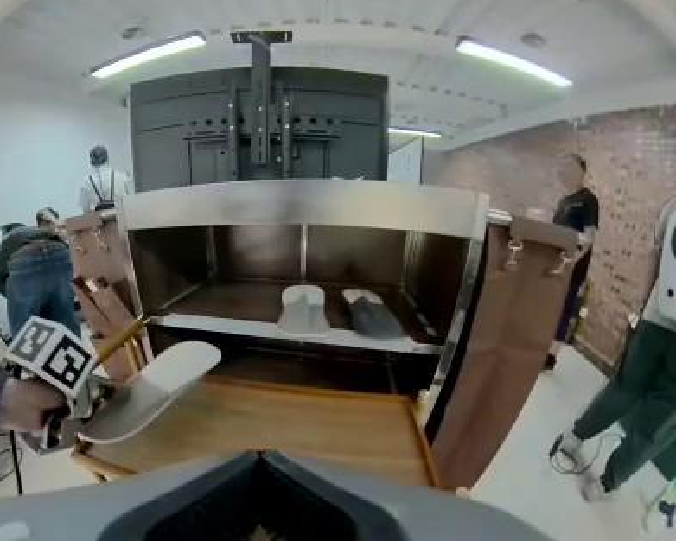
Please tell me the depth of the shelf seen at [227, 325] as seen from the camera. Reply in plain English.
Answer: In camera coordinates, the shelf seen at [227, 325] has a depth of 564 mm.
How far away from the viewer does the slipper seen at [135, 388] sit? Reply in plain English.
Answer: Relative to the camera, the slipper seen at [135, 388] sits at a depth of 327 mm.
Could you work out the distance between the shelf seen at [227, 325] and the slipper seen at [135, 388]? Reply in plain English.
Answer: A string stretched from the shelf seen at [227, 325] to the slipper seen at [135, 388] would measure 261 mm.
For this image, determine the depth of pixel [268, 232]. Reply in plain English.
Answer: Pixel [268, 232] sits 914 mm from the camera.
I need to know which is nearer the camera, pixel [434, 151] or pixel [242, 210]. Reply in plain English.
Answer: Comparing pixel [434, 151] with pixel [242, 210], the nearer to the camera is pixel [242, 210].
